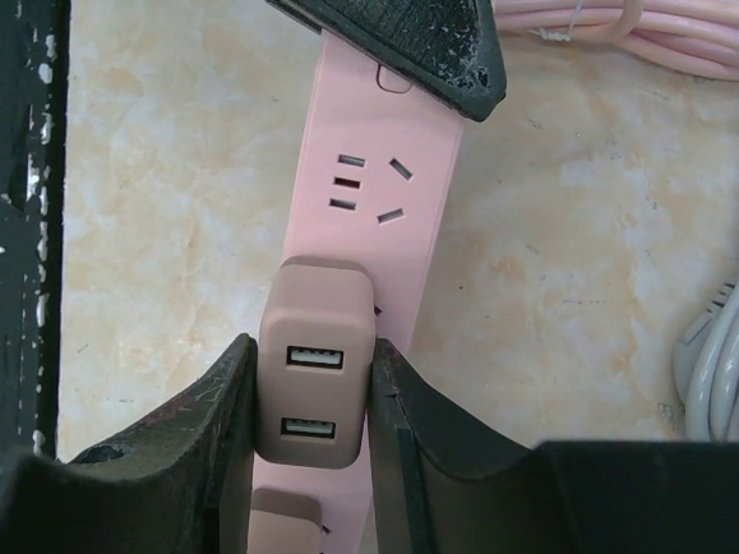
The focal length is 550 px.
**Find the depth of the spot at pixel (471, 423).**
8.9 centimetres from the camera.

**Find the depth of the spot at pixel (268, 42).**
27.6 centimetres from the camera.

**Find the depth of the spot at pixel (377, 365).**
12.1 centimetres from the camera.

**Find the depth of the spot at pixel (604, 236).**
25.2 centimetres from the camera.

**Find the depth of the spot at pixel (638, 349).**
24.2 centimetres from the camera.

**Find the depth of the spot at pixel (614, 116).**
26.3 centimetres from the camera.

